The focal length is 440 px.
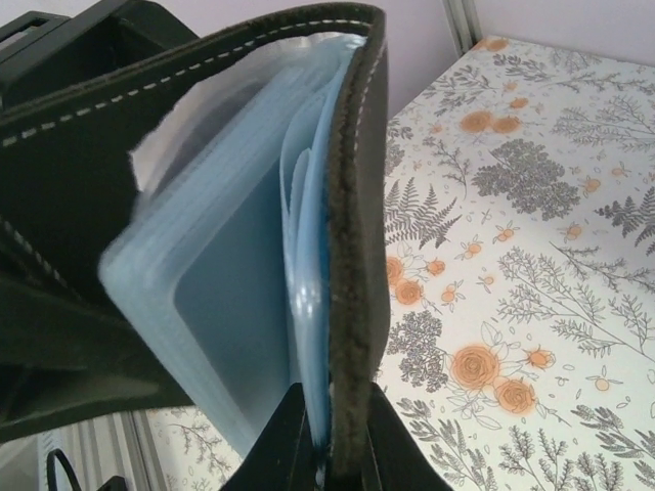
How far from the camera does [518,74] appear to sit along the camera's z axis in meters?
0.581

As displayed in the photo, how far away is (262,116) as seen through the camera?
0.262 ft

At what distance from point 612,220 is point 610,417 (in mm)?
184

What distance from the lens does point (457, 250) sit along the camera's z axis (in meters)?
0.467

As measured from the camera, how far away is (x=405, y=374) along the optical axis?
0.413m

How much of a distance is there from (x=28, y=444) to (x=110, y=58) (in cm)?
66.3

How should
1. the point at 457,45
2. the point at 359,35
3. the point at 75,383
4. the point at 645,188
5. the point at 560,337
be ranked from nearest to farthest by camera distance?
the point at 359,35
the point at 75,383
the point at 560,337
the point at 645,188
the point at 457,45

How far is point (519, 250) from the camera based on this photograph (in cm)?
43.3

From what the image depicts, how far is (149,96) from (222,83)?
13mm

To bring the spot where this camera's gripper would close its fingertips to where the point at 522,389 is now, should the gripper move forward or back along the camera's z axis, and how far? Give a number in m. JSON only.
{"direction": "forward", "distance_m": 0.265}

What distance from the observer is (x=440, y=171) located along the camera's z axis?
1.784ft

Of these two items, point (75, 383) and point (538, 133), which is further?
point (538, 133)

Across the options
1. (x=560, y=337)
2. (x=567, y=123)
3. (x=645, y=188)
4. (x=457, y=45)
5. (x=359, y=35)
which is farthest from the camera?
(x=457, y=45)

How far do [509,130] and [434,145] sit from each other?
93 millimetres

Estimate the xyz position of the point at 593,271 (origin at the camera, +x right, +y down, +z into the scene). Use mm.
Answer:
(238, 23, 388)

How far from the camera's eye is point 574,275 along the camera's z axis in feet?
1.294

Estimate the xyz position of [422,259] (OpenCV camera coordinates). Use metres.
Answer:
(0.104, 0.015, 0.481)

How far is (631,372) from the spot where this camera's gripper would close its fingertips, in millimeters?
336

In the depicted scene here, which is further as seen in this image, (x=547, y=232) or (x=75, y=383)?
(x=547, y=232)

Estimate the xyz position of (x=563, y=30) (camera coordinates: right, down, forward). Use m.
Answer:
(0.300, -0.274, 0.554)

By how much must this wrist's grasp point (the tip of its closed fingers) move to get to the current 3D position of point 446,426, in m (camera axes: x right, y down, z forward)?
(0.099, 0.119, 0.276)

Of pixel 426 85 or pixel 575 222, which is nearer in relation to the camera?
pixel 575 222

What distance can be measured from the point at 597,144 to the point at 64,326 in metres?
0.521

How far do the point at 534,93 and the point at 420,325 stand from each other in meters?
0.337

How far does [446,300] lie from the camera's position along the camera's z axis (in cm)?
43.9

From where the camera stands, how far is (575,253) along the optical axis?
405mm

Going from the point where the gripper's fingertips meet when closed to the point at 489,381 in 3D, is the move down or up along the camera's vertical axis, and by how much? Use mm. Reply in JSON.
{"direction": "down", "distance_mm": 82}
